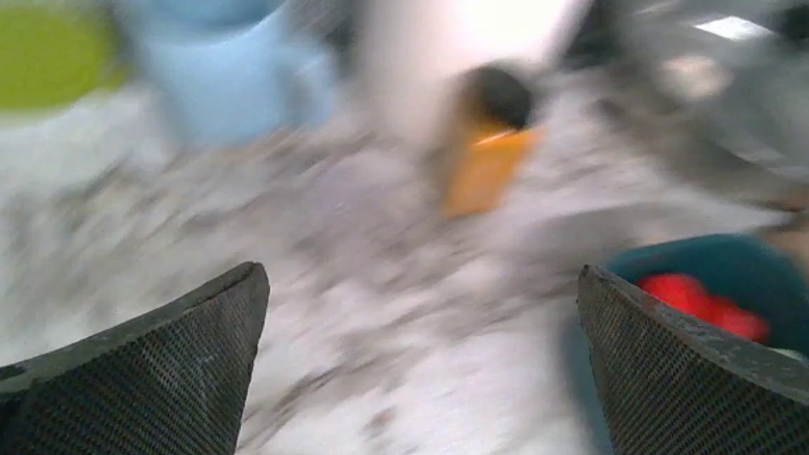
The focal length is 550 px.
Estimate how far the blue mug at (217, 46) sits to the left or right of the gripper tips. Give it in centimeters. 11.0 centimeters to the left
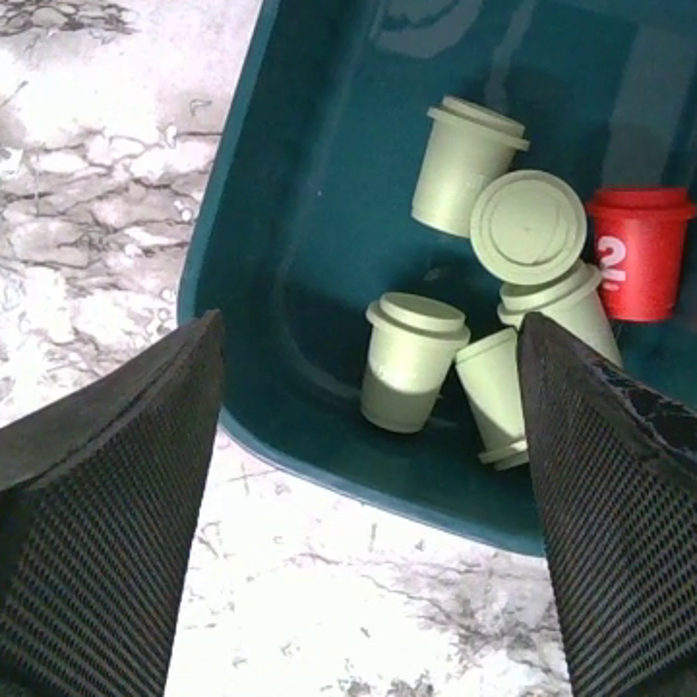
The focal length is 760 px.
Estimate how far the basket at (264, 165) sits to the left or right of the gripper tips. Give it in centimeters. 3.4 centimeters to the left
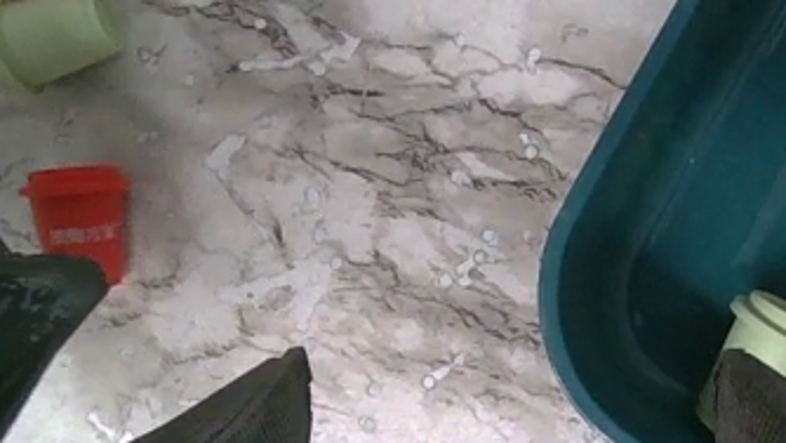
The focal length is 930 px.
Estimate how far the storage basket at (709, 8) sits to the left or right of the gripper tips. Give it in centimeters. 5.7 centimeters to the right
